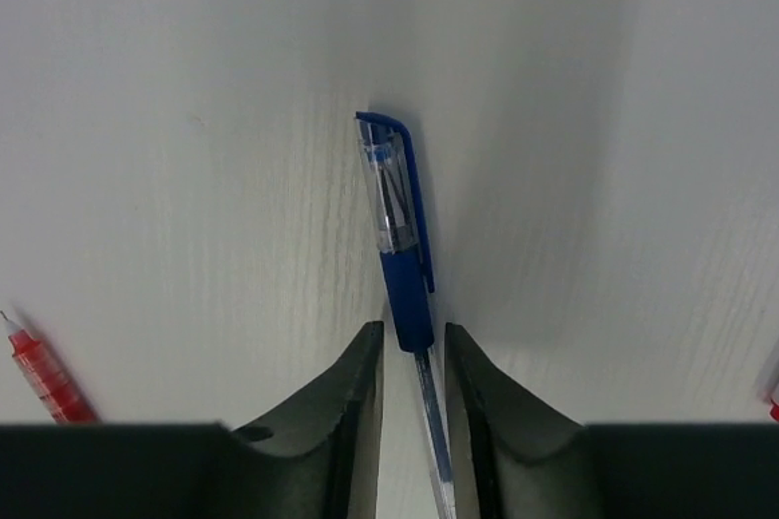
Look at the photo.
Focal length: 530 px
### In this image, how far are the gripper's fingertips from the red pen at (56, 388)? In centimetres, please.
around 13.1 cm

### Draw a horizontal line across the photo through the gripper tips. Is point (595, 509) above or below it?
below

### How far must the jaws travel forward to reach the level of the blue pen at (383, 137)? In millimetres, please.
around 28 mm

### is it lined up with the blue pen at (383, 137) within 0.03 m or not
nope

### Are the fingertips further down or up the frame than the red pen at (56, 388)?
up

